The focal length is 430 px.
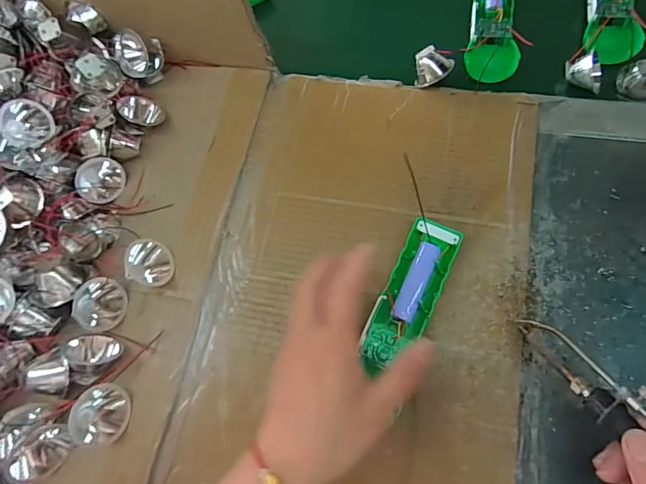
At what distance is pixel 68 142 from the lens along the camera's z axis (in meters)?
0.406

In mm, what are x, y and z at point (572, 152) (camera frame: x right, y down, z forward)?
(221, -80, 364)

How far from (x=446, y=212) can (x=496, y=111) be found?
0.351 feet

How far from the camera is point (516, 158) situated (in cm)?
36.9

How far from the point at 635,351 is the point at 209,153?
1.318ft

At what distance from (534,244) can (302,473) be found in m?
0.246

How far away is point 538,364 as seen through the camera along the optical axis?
0.332 metres

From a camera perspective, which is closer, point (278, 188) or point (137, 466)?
point (137, 466)

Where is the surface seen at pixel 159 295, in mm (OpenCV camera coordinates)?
(-141, 45, 396)

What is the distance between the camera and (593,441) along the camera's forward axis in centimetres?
30.5

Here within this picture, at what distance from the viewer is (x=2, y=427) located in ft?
1.123

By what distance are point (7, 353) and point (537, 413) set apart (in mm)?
413

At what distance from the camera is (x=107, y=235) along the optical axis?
0.419 meters

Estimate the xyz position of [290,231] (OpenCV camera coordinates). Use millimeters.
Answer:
(-29, -11, 399)

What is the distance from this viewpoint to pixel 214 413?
36.9 cm

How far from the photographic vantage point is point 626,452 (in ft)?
0.812

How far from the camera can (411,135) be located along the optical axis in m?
0.397

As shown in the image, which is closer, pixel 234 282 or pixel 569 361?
pixel 569 361

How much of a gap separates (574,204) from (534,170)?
0.143ft

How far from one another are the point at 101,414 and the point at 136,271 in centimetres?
11.4

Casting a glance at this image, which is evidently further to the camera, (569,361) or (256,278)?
(256,278)
